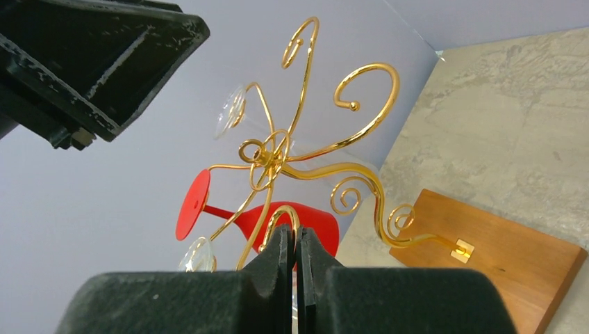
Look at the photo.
Which would the camera see as farther away: point 54,307 or point 150,44? Answer in a sentence.
Answer:
Point 54,307 sits farther back.
What's the depth to point 529,215 (cm)? Tell me briefly.
Answer:
Estimated at 36cm.
Of point 353,85 and point 507,27, which lies nearer to the camera? Tell me briefly.
Answer:
Looks like point 507,27.
How much distance separates the camera from point 14,105 (cm)? Tell me briefly.
Answer:
Around 13cm.
depth from camera for point 113,80
(Unit: cm) Answer in a sentence.
Answer:
Point 113,80 sits about 15cm away.
Any idea how far point 529,215 is from point 150,44 (cm)? Tell me briefly.
Answer:
Close to 42cm.
